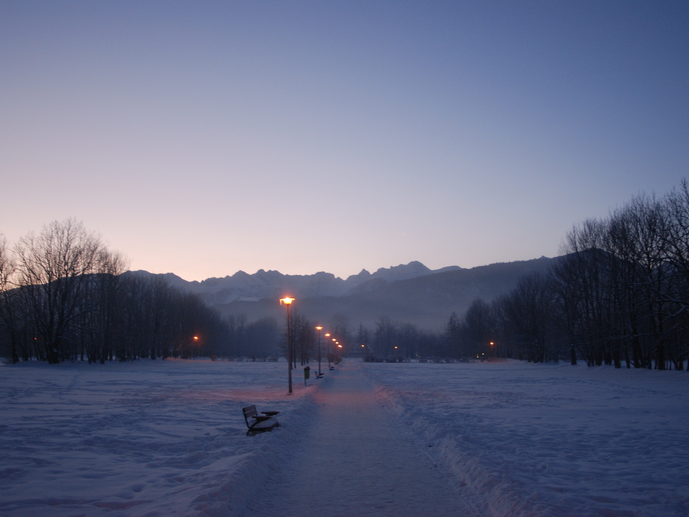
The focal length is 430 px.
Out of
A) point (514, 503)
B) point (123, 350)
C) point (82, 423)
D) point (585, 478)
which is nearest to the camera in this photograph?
point (514, 503)

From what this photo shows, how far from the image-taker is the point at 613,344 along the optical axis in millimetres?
38554

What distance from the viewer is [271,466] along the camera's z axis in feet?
27.5

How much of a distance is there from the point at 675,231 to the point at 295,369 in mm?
35401

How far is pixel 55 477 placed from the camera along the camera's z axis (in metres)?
7.09

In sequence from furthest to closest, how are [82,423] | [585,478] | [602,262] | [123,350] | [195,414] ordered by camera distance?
[123,350] → [602,262] → [195,414] → [82,423] → [585,478]

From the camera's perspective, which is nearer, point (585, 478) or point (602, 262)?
point (585, 478)

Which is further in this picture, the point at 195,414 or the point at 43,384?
the point at 43,384

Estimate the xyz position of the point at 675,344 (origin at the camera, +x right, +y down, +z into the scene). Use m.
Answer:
(24.50, 6.40, 31.44)

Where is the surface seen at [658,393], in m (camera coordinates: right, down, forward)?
(14.79, 6.36, 19.96)

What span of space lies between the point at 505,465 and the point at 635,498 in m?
2.09

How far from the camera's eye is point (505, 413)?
14928 mm

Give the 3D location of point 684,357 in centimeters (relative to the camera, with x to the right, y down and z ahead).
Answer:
(2279, 662, 2842)

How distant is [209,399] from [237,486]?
12.9 m

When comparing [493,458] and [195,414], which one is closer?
[493,458]

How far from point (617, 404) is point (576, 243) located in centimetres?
3136

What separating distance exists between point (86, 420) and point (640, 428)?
50.5 ft

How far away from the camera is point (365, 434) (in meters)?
11.6

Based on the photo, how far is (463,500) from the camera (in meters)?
6.46

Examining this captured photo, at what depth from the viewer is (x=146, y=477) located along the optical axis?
736 cm

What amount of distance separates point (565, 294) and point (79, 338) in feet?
183

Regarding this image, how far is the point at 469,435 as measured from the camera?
10.5m

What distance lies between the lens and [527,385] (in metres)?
27.2
